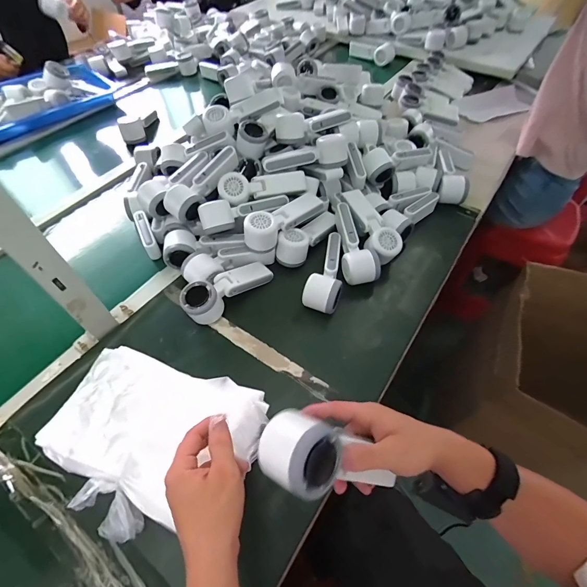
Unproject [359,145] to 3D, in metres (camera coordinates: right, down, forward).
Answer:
(0.149, -0.333, 0.756)

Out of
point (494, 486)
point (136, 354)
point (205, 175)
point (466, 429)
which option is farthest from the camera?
point (466, 429)

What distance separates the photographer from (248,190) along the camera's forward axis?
631 mm

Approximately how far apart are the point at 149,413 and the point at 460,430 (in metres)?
0.76

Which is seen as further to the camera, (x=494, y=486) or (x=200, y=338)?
(x=200, y=338)

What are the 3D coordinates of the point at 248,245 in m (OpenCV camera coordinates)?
(-0.078, -0.085, 0.591)

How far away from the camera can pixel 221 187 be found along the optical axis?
621mm

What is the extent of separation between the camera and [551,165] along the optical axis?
0.85m

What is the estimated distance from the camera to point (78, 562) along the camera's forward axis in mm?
383

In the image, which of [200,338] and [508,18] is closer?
[200,338]

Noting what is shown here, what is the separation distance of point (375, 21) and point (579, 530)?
150.0 centimetres

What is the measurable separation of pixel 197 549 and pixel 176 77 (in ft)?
4.32

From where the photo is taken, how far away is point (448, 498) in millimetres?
389

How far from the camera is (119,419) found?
1.352 ft

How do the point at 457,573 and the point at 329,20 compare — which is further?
the point at 329,20

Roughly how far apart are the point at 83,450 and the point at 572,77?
1121 millimetres

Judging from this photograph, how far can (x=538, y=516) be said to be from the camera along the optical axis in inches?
12.99

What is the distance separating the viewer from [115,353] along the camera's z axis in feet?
1.54

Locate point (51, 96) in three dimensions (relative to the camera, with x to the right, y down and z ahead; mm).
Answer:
(-664, -540, 923)

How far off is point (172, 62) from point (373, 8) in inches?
29.65

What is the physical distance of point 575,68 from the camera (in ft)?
2.33

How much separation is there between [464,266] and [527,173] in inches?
13.60

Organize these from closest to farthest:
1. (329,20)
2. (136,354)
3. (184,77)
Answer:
1. (136,354)
2. (184,77)
3. (329,20)
